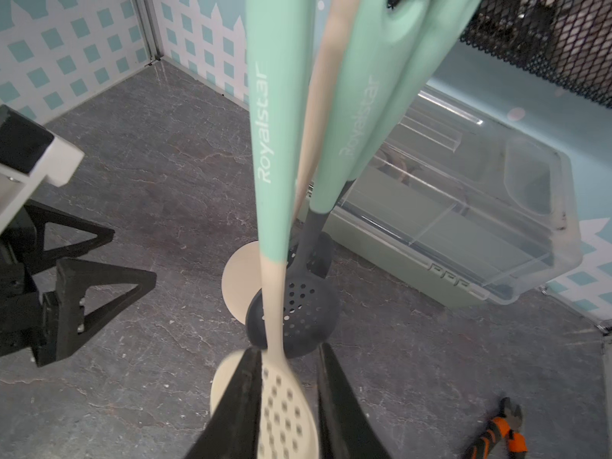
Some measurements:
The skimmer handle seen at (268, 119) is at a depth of 0.080 m.
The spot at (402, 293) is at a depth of 0.490 m.
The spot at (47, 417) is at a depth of 0.296 m.
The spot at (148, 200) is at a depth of 0.453 m.
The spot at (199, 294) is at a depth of 0.402 m.
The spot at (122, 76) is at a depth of 0.628 m.
